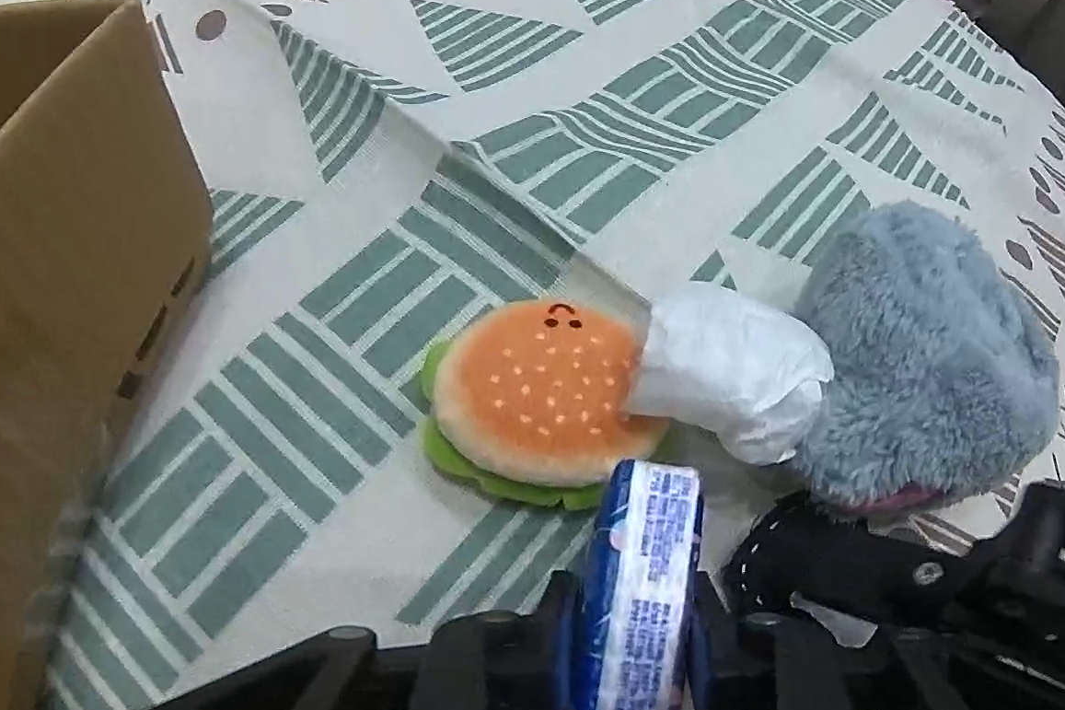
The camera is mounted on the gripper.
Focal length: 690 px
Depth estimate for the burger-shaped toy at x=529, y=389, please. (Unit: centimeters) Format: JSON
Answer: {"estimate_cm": 16}
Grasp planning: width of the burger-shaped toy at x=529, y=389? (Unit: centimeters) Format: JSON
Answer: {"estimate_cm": 5}
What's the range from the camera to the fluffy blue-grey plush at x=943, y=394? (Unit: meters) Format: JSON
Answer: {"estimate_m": 0.14}
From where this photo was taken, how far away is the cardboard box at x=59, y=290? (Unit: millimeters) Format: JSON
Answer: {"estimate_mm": 105}
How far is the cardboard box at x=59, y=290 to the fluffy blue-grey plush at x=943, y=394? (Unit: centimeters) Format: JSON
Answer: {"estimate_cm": 20}
